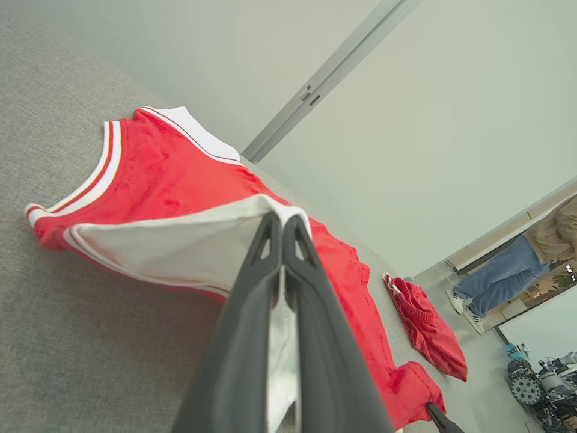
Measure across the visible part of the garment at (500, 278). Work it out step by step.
Physical span ≈ 69.5 cm
Opposite edges: (471, 302), (535, 252)
Span in pixels = √((535 − 471)² + (302 − 252)²) = 81 px
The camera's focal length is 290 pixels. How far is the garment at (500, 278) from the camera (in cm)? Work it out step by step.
Depth = focal length × physical span ÷ span in pixels = 290 × 69.5 ÷ 81 = 248.8 cm
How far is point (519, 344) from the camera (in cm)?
281.2
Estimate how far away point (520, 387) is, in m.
2.114
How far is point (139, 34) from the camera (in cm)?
59.7
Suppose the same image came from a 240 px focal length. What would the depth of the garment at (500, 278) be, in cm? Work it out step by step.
Depth = focal length × physical span ÷ span in pixels = 240 × 69.5 ÷ 81 = 205.9 cm
